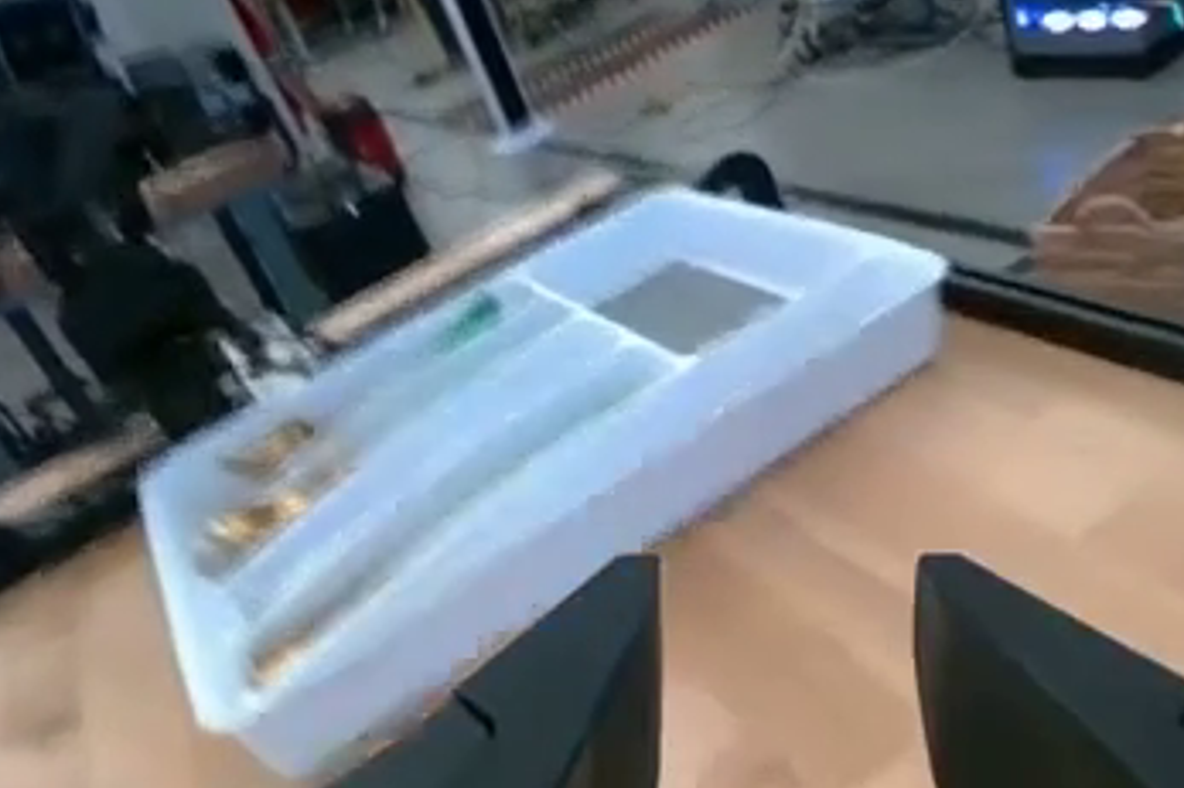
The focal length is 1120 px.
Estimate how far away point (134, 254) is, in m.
0.69
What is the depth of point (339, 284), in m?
2.52
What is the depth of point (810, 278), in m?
0.64
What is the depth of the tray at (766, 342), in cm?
55.1
